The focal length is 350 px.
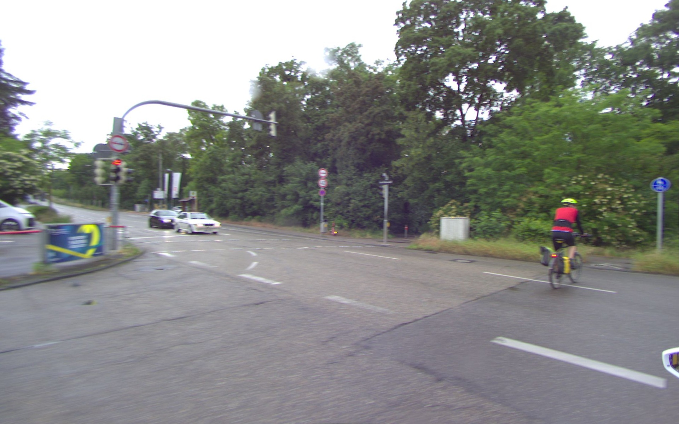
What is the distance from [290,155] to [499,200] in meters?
25.0

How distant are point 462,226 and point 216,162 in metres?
37.5

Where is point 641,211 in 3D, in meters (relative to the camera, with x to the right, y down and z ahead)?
(14.63, -0.16, 17.02)

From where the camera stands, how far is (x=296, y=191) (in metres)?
31.4

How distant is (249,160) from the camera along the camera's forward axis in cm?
4188

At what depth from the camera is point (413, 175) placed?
23.9 meters

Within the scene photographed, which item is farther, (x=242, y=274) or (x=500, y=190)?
(x=500, y=190)

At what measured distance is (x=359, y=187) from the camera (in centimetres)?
2779

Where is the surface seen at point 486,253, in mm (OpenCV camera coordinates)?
(5607, 1456, 13545)

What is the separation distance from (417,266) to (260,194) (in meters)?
27.1

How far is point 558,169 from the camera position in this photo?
17.1 m

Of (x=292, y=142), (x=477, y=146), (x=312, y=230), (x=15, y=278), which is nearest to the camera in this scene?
(x=15, y=278)

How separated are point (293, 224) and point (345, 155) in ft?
25.8

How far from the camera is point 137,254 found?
11.4 meters

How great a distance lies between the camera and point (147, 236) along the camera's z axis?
18559 mm

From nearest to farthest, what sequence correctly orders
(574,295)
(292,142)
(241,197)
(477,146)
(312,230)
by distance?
(574,295), (477,146), (312,230), (292,142), (241,197)

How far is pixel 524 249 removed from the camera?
12.6m

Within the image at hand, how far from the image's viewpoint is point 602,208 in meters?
16.0

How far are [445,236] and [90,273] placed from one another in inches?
507

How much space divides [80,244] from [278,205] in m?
24.5

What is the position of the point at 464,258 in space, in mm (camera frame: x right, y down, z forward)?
(4223, 1457, 12008)

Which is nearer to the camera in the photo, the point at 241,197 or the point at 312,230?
the point at 312,230

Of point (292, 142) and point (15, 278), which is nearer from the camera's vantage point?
point (15, 278)
